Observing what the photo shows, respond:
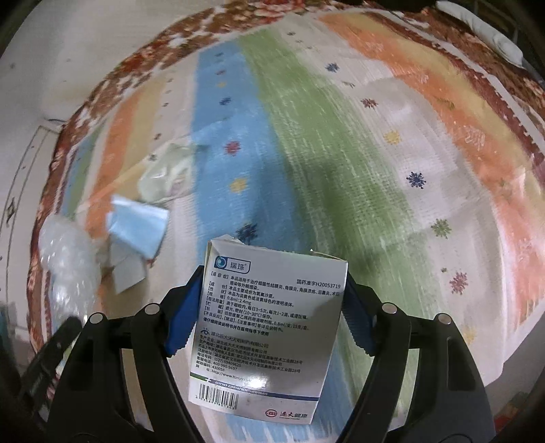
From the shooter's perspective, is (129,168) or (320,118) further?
(129,168)

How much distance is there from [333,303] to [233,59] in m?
0.486

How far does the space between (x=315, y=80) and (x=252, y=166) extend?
177 mm

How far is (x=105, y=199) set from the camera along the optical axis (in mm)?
322

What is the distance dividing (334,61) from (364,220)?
0.941 feet

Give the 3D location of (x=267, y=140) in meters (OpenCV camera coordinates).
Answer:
(-0.003, -0.093, 0.246)

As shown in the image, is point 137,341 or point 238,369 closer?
point 137,341

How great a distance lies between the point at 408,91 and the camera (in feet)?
0.708

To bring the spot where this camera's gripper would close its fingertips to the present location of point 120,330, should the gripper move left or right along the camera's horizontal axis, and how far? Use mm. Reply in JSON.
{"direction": "left", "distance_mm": 61}

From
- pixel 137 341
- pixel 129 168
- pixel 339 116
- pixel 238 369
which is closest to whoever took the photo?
pixel 137 341

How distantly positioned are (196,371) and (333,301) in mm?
81

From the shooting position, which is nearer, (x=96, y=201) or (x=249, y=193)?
(x=249, y=193)

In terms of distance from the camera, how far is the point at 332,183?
0.204m

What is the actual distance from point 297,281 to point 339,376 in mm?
124

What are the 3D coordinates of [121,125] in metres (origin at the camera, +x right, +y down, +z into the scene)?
(-0.407, -0.247, 0.425)

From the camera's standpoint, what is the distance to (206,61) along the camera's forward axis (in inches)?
15.83

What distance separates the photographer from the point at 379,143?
0.204m

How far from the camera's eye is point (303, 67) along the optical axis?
0.287 metres

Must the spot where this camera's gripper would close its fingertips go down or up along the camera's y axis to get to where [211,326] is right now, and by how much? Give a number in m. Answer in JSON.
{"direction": "down", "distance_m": 0.018}

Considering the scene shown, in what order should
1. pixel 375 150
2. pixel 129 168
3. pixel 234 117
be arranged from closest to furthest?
pixel 375 150
pixel 234 117
pixel 129 168

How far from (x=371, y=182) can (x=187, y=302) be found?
0.630 ft

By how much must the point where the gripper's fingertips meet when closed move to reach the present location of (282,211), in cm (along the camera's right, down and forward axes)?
(1.1, -4.1, 7.9)

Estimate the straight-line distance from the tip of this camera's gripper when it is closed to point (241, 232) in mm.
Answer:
90

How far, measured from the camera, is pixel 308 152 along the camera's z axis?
0.736ft

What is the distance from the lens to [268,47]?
0.349m

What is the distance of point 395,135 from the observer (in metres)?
0.201

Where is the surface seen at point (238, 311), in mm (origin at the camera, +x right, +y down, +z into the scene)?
(-15, 45, 90)
